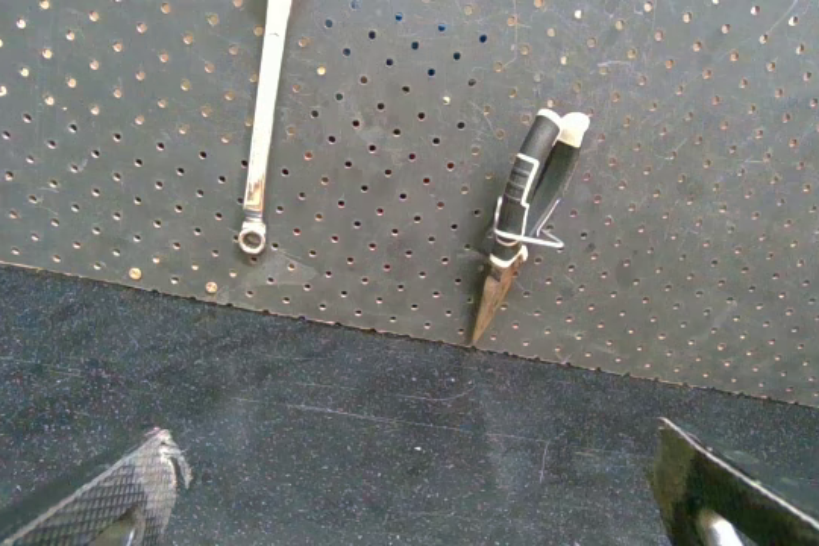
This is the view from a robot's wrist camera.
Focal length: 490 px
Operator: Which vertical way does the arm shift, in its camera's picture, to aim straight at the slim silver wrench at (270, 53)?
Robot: up
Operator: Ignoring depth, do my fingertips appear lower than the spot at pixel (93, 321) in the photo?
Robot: yes
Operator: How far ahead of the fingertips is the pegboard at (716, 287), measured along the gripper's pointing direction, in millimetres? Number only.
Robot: 267
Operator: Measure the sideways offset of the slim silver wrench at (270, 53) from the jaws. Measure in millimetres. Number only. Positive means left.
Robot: +91
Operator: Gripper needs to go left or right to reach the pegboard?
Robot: right
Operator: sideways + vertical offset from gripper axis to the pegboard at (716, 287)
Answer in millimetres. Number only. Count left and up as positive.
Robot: (-220, -98)
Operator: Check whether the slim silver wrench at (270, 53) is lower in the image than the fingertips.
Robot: no
